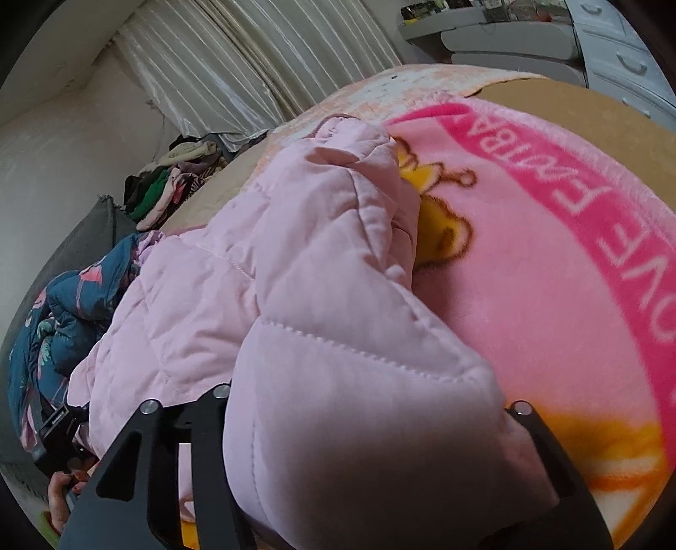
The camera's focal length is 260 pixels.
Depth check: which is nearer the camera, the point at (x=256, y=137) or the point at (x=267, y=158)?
The point at (x=267, y=158).

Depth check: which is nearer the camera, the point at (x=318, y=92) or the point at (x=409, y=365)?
The point at (x=409, y=365).

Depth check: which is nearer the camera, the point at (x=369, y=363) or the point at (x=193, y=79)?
The point at (x=369, y=363).

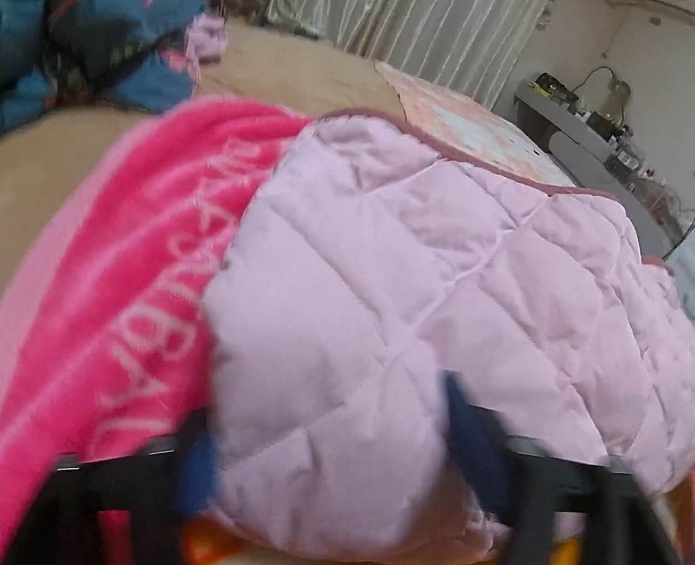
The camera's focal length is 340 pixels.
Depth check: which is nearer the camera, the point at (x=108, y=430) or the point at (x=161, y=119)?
The point at (x=108, y=430).

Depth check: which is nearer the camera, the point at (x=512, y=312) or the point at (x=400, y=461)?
The point at (x=400, y=461).

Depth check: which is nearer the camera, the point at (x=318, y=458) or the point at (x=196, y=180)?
The point at (x=318, y=458).

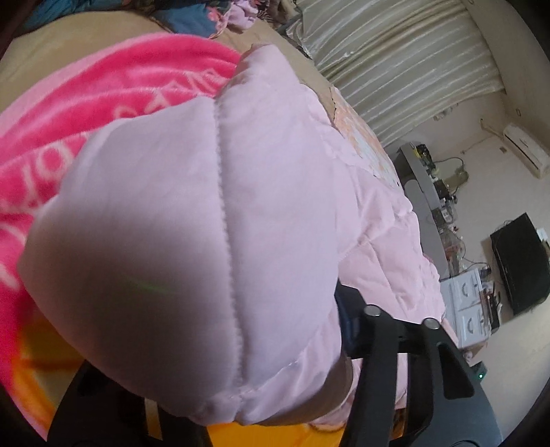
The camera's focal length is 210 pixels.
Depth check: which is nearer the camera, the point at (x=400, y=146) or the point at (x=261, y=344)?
The point at (x=261, y=344).

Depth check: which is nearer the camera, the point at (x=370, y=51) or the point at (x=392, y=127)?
The point at (x=370, y=51).

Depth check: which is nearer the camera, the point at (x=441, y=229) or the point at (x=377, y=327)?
The point at (x=377, y=327).

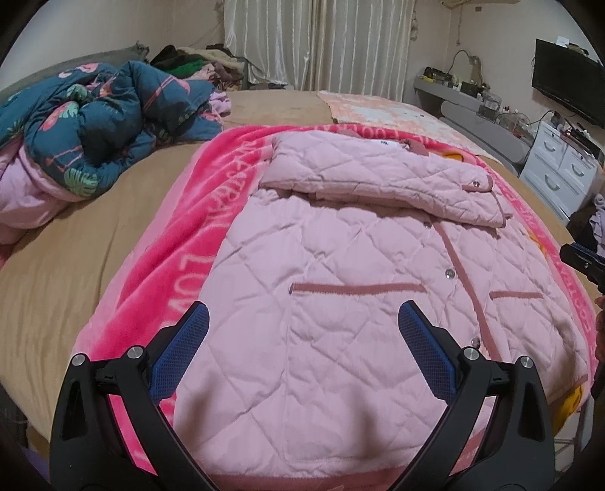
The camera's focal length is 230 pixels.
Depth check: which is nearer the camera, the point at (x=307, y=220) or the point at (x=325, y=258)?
The point at (x=325, y=258).

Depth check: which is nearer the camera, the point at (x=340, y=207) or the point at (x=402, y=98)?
The point at (x=340, y=207).

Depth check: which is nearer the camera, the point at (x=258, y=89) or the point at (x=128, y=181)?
The point at (x=128, y=181).

